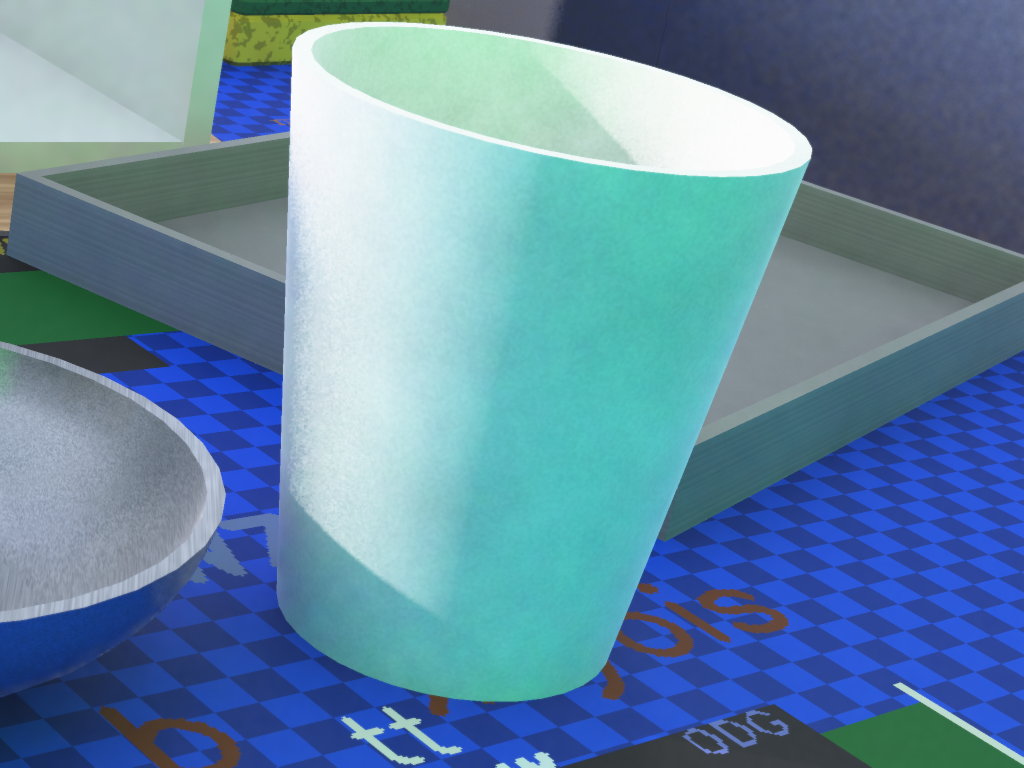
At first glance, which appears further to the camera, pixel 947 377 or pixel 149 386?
pixel 947 377

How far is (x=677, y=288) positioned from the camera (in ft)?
1.11

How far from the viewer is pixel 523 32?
105.4 centimetres

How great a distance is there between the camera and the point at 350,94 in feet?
1.09

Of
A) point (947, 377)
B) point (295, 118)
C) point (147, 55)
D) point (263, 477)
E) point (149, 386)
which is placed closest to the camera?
point (295, 118)

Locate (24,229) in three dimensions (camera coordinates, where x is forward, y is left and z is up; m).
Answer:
(0.527, 0.119, 0.038)

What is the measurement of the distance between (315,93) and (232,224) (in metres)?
0.25

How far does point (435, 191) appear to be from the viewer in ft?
1.07

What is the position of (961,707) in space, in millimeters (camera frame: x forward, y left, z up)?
(402, -84, -60)

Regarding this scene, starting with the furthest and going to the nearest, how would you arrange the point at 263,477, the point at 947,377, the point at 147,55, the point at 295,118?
the point at 147,55 > the point at 947,377 > the point at 263,477 > the point at 295,118

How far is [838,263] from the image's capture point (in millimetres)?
670

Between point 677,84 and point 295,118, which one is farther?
point 677,84

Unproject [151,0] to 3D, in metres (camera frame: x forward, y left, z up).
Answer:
(0.630, 0.105, 0.112)

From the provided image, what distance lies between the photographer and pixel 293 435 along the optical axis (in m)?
0.37

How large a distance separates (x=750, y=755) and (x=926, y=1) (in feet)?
1.87

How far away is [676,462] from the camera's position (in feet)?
1.20

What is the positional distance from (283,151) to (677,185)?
29.8 cm

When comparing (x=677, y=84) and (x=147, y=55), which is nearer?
(x=677, y=84)

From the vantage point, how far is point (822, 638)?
0.42 meters

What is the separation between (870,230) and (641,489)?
332 millimetres

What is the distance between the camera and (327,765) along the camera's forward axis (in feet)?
1.11

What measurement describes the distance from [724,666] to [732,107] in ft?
0.34

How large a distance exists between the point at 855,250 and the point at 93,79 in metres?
0.24
